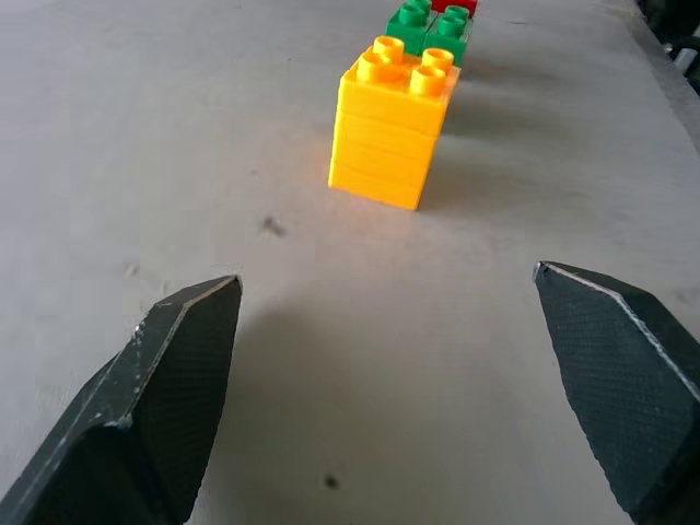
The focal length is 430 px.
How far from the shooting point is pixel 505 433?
9.1 centimetres

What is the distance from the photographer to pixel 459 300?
12.0cm

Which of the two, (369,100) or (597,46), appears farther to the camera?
(597,46)

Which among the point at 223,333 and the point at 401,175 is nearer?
the point at 223,333

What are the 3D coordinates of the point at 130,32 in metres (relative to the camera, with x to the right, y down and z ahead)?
(-0.113, -0.119, 0.219)

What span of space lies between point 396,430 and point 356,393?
0.012 meters

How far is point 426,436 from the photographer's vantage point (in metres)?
0.090

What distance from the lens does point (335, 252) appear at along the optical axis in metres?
0.128

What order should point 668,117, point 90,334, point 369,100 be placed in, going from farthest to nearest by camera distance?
point 668,117, point 369,100, point 90,334

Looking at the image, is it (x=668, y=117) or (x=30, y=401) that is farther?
(x=668, y=117)

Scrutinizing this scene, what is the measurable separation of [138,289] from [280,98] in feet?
0.376

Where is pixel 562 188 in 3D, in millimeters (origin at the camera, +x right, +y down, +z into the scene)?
(82, -29, 166)

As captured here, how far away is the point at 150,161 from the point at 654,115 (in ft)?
0.819

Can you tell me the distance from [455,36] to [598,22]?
0.889 feet

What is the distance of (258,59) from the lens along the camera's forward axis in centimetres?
21.6

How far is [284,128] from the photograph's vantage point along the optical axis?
17.0 centimetres

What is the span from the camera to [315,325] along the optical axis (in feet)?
0.355

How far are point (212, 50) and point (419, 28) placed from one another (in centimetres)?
11.0

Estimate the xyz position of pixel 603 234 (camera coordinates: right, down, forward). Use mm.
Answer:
(88, -10, 149)

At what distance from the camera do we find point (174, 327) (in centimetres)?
6.8

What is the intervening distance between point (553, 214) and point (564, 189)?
1.9cm

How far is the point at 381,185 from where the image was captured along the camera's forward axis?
0.468 feet

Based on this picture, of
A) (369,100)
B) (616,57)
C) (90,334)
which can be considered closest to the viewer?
(90,334)
